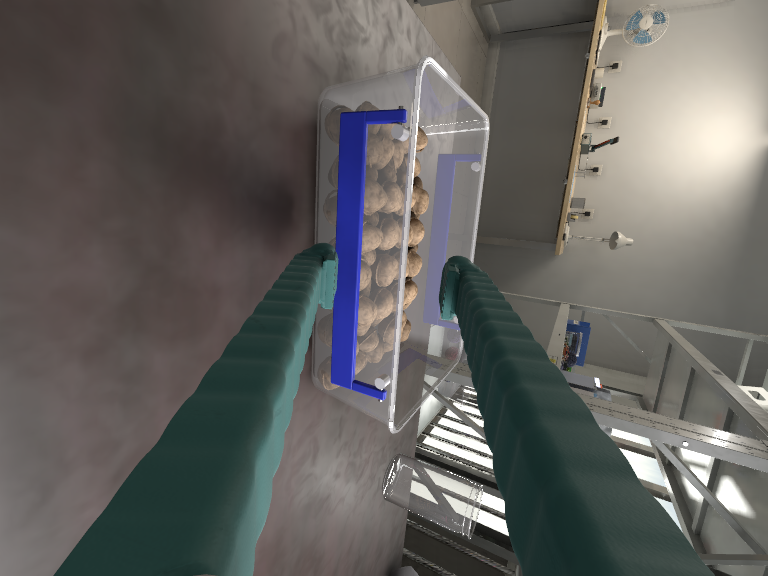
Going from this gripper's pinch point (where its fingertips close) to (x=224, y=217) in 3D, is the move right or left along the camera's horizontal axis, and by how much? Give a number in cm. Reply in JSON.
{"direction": "left", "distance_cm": 12.4}

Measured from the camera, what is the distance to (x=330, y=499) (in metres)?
0.496

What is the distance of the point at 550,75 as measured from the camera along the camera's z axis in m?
3.069

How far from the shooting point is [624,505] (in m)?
0.071

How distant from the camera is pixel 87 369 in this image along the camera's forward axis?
213mm

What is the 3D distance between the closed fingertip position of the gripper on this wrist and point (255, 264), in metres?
0.114

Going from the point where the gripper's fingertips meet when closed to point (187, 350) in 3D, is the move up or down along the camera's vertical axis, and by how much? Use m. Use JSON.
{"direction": "down", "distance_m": 0.052}

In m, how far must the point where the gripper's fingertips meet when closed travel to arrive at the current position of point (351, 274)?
0.045

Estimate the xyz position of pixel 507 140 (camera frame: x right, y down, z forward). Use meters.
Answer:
(1.094, -1.306, 3.276)

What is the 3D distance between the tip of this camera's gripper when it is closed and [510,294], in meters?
2.291

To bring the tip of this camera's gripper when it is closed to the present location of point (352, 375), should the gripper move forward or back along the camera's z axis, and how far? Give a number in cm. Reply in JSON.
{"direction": "forward", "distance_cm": 5.0}

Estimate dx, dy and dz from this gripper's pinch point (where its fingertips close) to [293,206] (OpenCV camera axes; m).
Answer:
(-0.088, -0.068, 0.038)

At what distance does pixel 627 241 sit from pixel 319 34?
9.738ft

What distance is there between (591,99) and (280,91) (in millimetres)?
3078

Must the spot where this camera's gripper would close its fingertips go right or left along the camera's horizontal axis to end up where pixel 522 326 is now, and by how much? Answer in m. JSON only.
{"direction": "right", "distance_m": 0.059}

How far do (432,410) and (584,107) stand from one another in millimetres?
2173

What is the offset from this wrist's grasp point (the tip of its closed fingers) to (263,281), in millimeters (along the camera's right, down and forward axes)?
(-110, 1, 20)

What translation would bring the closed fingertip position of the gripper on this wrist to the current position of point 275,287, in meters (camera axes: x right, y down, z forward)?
(-0.061, 0.006, -0.110)

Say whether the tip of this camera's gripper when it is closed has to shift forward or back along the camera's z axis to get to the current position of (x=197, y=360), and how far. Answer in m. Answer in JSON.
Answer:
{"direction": "back", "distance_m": 0.026}

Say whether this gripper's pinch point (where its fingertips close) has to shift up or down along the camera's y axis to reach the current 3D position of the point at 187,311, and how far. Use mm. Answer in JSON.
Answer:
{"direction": "down", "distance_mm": 23}
